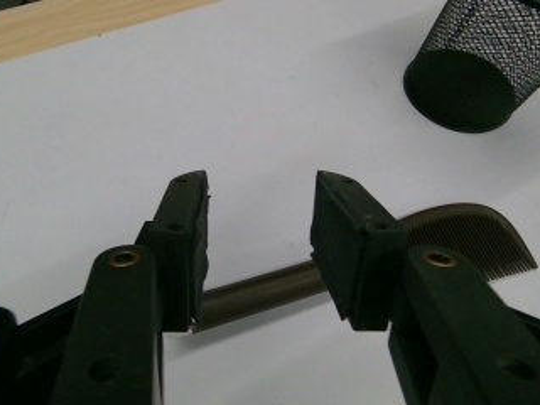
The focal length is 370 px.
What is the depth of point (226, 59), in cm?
29.4
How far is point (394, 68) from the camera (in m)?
0.297
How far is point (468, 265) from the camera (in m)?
0.073
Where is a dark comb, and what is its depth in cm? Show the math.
Position in the image: (463, 226)
Edges: (419, 213), (535, 264)
Span in the image = √((535 − 419)² + (264 − 213)²) = 127 px
Real span ≈ 7.6 cm
Distance from the camera = focal length × real span ÷ span in the image = 370 × 7.6 ÷ 127 = 22.1 cm
